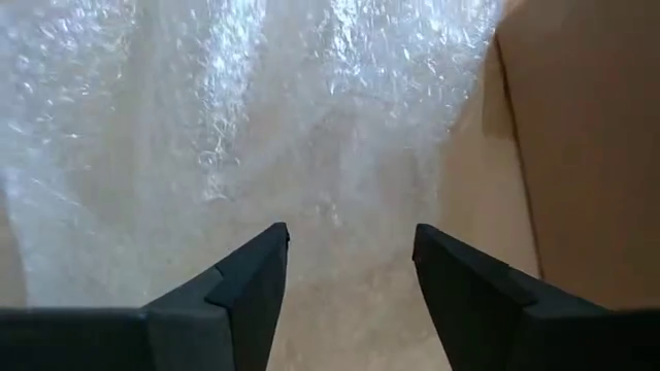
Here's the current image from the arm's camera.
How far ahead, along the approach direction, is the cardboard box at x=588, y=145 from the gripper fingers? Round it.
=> About 6 centimetres.
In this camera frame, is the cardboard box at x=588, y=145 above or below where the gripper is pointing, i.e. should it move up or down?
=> Up.
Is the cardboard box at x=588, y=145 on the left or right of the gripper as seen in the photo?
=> Right.
